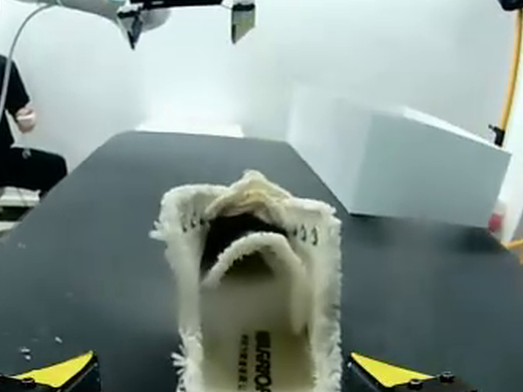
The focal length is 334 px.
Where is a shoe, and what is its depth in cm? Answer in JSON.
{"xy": [253, 344], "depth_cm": 18.0}
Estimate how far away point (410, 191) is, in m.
0.402
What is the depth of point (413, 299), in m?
0.269
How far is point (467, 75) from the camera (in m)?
1.309
